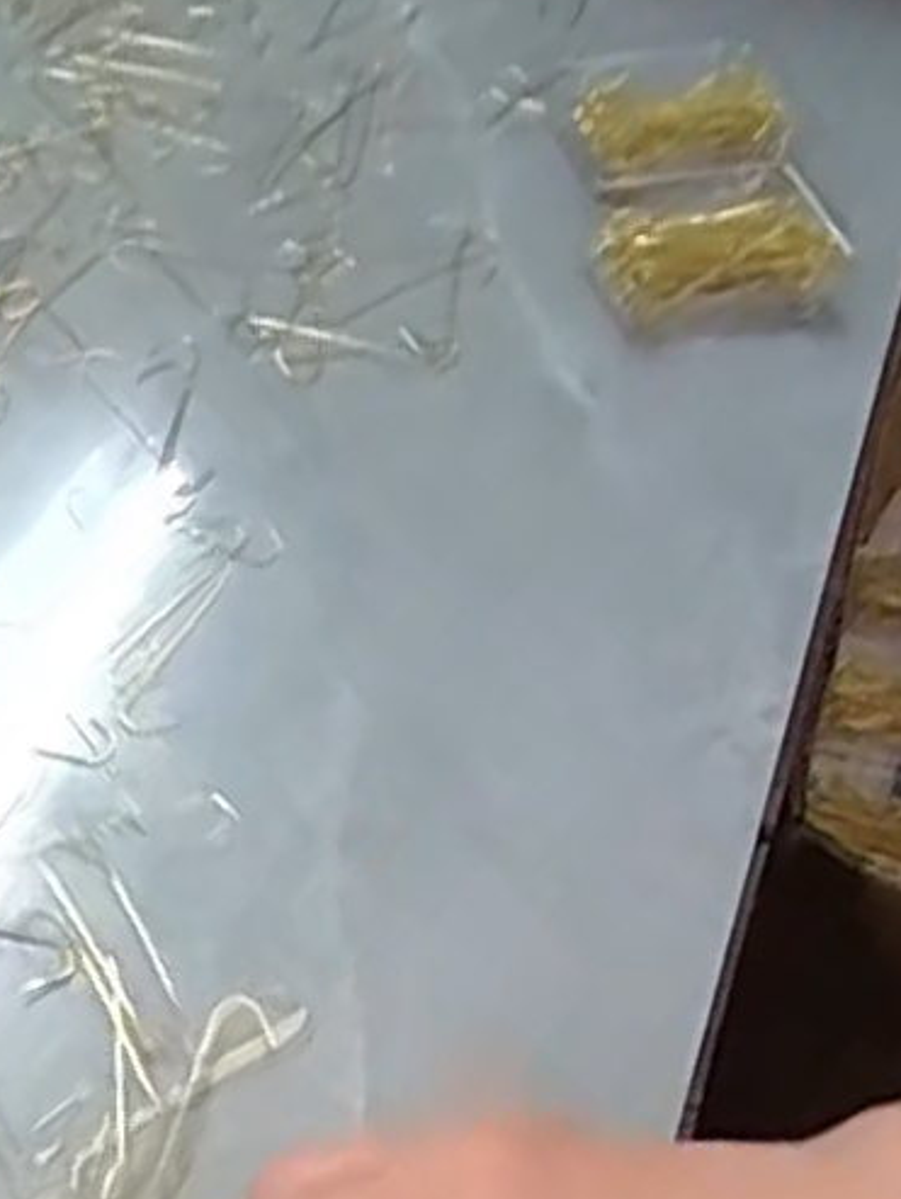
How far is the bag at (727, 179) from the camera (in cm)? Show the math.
Opposite edges: (729, 59), (767, 315)
Actual size ≈ 8.7 cm
Size in the image = sqrt((767 - 729)^2 + (315 - 59)^2) = 259 px
Focal length ≈ 1620 px
Distance = focal length * actual size / size in the image = 1620 * 8.7 / 259 = 54.4 cm
